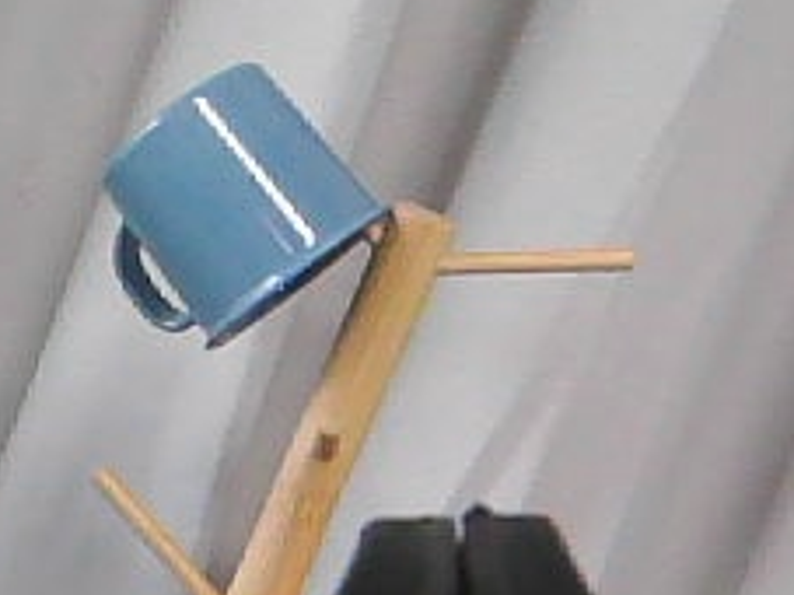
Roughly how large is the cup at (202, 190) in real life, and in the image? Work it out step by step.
Actual size ≈ 6.8 cm
Edges: (147, 128), (293, 293)
Size in pixels = √((293 - 147)² + (293 - 128)²) = 220 px
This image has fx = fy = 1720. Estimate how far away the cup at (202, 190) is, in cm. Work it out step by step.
Depth = focal length · actual size / size in pixels = 1720 · 6.8 / 220 = 53.2 cm
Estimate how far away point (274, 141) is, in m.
0.535
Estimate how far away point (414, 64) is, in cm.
70.9
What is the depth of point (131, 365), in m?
0.722
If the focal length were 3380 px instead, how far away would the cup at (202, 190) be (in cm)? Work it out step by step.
Depth = focal length · actual size / size in pixels = 3380 · 6.8 / 220 = 104.5 cm
